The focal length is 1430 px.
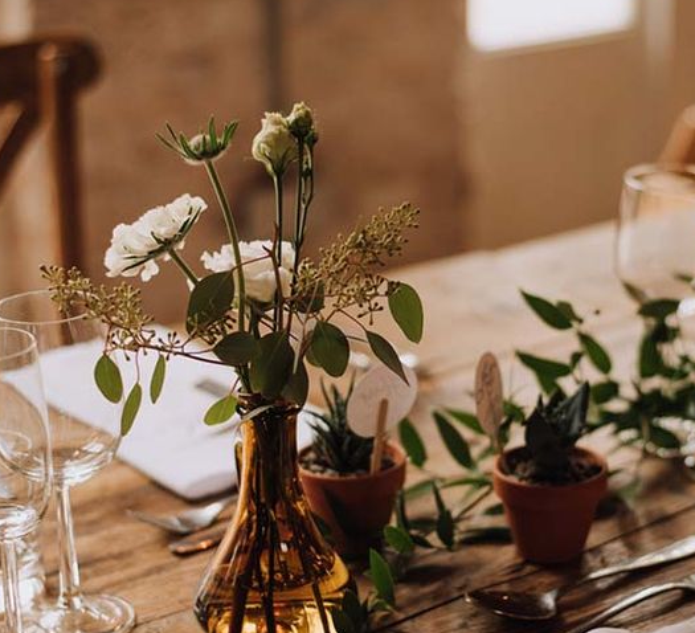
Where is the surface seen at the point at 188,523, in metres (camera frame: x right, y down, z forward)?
(-0.15, 0.19, 1.32)

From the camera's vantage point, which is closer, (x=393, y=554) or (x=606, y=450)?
(x=393, y=554)

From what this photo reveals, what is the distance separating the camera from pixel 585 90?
14.6 feet

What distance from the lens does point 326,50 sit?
3.59 m

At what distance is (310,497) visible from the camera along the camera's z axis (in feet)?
4.09

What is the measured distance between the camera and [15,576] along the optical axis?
3.43 feet

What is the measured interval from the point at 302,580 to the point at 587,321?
34.6 inches

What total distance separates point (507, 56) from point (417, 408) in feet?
9.10

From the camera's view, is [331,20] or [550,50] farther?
[550,50]

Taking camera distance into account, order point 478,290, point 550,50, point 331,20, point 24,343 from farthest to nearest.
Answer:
point 550,50
point 331,20
point 478,290
point 24,343

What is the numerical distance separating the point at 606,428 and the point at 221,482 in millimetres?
421

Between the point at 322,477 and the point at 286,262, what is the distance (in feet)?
0.84

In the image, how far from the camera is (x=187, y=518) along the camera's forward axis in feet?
4.35

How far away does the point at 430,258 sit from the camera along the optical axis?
394 centimetres

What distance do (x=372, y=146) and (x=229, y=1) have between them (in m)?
0.59

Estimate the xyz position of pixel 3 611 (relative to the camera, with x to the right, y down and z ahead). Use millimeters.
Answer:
(-273, 234, 1122)

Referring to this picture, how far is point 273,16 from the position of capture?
3.47m

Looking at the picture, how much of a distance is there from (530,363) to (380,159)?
245 centimetres

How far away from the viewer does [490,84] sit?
165 inches

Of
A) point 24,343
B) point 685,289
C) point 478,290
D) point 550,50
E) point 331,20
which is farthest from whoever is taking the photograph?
point 550,50

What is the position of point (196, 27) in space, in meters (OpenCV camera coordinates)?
(-0.35, -0.67, 3.34)

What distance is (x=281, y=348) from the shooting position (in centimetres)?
101

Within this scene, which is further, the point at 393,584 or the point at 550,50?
the point at 550,50
